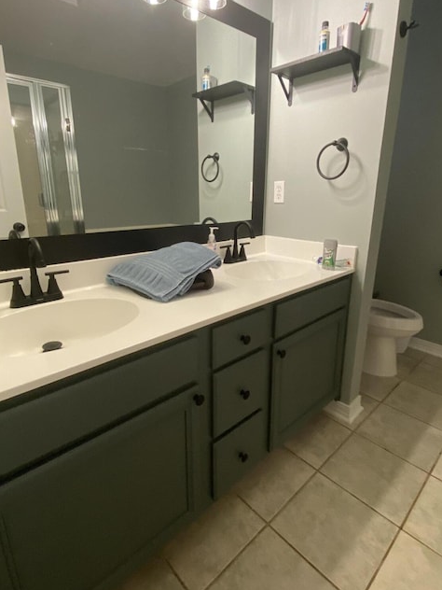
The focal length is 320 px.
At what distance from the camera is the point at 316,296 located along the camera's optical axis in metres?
1.35

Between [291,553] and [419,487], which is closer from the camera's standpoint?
[291,553]

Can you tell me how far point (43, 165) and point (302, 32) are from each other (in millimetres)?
1358

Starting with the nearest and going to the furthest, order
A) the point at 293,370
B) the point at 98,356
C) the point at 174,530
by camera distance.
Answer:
the point at 98,356 < the point at 174,530 < the point at 293,370

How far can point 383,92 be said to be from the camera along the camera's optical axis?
1.27 metres

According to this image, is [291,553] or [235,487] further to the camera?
[235,487]

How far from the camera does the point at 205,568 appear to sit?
43.8 inches

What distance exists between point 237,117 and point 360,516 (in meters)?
1.87

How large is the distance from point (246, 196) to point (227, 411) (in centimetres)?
115

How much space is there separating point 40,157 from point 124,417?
90 cm

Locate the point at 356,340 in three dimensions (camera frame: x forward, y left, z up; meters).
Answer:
(1.64, -0.69, -0.22)

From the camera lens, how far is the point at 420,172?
7.17 feet

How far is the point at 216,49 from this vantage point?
146cm

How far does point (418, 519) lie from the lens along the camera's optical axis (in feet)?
4.13

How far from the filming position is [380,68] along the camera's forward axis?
125 cm

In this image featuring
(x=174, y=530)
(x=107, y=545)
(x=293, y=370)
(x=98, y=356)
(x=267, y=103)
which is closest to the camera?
(x=98, y=356)

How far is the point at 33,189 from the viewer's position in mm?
1072

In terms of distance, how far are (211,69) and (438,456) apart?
6.97ft

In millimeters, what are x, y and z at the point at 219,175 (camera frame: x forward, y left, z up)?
(1623, 7, 633)

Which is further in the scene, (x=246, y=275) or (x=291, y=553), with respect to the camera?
(x=246, y=275)

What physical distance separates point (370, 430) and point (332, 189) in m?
1.24

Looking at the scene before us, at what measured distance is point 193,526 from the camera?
1.24 meters

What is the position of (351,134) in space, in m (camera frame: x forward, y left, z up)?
(1.40, -0.59, 0.73)
